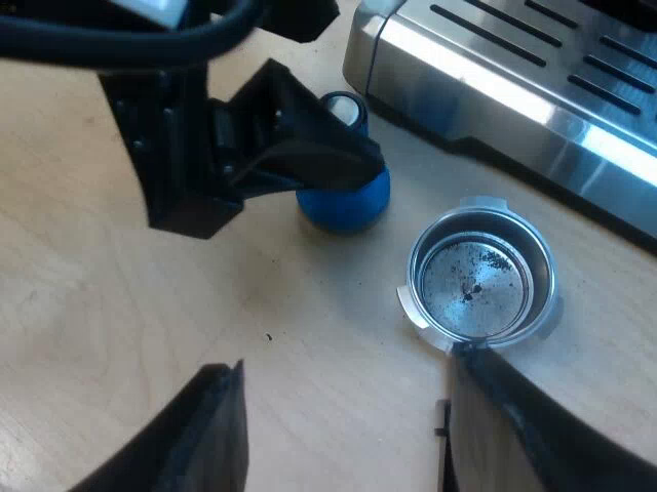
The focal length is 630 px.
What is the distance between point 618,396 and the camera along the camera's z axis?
29.2 centimetres

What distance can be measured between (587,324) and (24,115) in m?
0.332

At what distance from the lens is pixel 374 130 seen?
1.184 feet

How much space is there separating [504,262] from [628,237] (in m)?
0.098

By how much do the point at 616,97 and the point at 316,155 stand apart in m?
0.164

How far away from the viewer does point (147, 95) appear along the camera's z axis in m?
0.185

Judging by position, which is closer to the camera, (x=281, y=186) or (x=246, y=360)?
(x=281, y=186)

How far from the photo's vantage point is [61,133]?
363 millimetres

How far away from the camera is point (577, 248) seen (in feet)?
1.065

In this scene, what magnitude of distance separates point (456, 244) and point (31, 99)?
26.9cm

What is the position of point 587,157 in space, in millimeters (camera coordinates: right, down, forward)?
(115, -46, 291)

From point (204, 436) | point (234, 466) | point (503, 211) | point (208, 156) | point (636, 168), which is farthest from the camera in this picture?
point (636, 168)

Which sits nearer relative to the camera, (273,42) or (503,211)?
(503,211)

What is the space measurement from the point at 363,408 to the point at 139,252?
142 mm

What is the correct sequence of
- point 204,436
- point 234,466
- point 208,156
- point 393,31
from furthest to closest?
point 393,31 > point 208,156 > point 234,466 > point 204,436

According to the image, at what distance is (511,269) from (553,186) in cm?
7.6

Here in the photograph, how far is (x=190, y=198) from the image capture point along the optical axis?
6.79 inches

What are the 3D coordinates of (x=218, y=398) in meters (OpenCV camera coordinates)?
(-0.020, 0.024, 0.105)

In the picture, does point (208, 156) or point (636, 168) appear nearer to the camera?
point (208, 156)

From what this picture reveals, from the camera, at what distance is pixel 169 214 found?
0.581ft

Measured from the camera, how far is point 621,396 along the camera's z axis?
0.292 m

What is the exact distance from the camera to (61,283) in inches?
12.68

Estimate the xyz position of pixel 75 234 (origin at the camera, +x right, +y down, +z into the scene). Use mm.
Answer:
(-139, -12, 334)
